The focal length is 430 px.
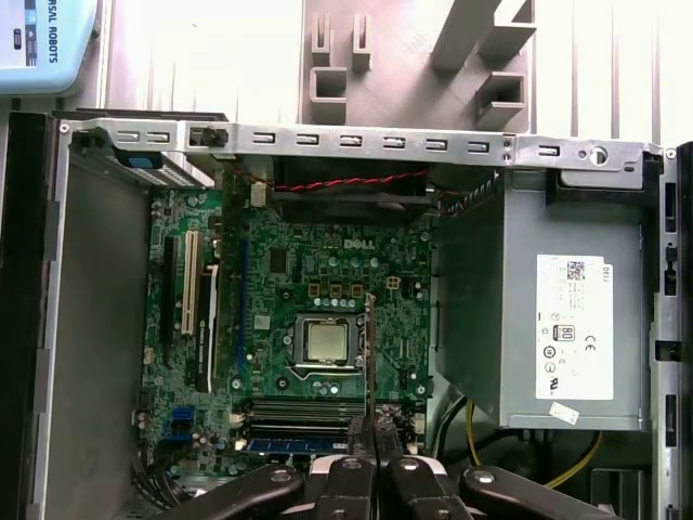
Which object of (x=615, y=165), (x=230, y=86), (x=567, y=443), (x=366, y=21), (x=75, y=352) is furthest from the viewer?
(x=230, y=86)

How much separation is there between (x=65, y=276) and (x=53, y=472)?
0.12 metres

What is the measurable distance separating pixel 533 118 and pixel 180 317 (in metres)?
0.36

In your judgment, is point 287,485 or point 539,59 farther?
point 539,59

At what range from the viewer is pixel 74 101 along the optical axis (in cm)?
38.3

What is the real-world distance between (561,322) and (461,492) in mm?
153

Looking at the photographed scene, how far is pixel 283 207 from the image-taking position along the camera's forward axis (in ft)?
0.85

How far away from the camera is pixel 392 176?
0.23 metres

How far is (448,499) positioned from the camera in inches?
3.85

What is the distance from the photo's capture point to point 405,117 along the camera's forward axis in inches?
15.28

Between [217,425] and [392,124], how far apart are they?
0.30 metres

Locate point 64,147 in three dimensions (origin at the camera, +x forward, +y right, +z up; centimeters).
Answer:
(22.1, -14.6, 6.1)

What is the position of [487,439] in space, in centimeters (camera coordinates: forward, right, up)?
(37.8, 12.6, -15.4)

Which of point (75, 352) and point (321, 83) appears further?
point (321, 83)

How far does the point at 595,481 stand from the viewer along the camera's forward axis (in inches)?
9.10

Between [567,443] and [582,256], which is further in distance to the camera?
[567,443]

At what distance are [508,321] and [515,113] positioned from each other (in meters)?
0.21

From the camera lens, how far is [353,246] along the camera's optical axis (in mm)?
374

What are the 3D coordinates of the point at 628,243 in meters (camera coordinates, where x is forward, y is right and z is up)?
(0.234, 0.156, 0.013)

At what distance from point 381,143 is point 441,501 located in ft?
0.55

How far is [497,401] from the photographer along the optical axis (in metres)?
0.23

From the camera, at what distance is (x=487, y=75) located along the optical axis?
0.39 metres

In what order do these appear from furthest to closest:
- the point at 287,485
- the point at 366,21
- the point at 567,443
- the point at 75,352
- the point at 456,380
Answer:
the point at 366,21 > the point at 567,443 > the point at 456,380 > the point at 75,352 > the point at 287,485
